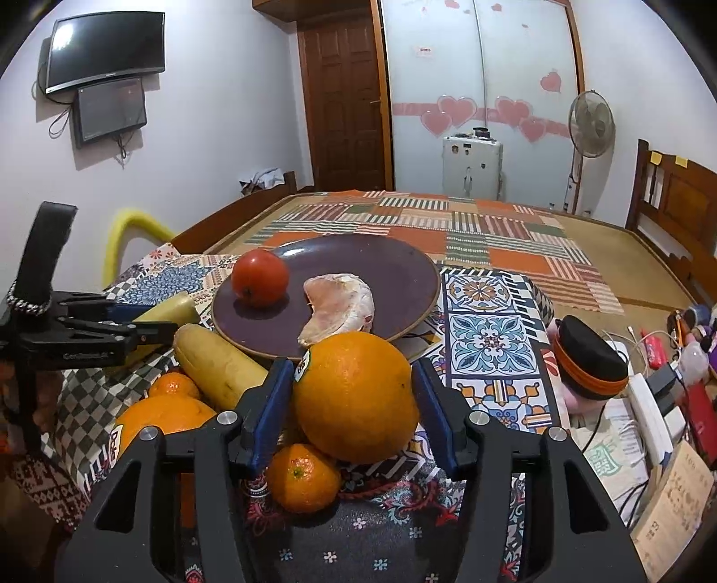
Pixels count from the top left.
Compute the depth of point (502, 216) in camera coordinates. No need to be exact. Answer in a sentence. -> The range from the camera to point (502, 216) is 94 centimetres.
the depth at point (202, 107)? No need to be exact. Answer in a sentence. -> Point (202, 107) has a depth from the camera of 128 centimetres.
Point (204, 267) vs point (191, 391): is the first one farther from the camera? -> yes
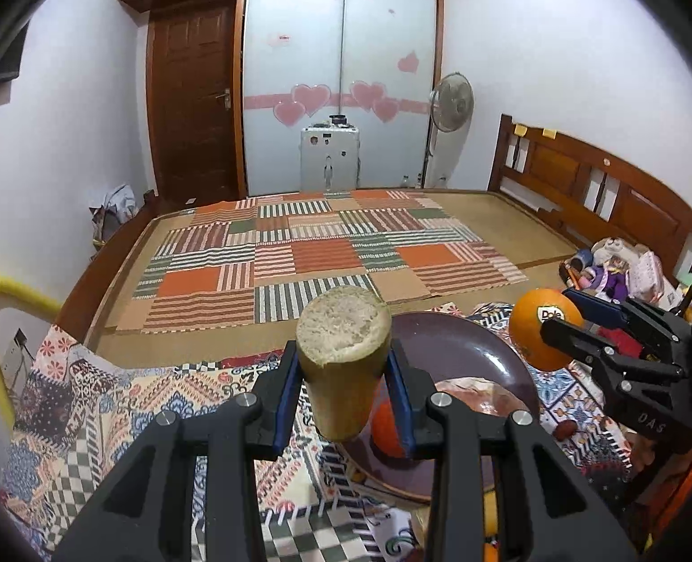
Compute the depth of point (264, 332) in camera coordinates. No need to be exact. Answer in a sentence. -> The range from the camera to point (264, 332) is 54 centimetres.
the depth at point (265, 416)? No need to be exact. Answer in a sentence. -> Point (265, 416) has a depth from the camera of 7 centimetres.
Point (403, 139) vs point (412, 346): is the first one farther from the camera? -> yes
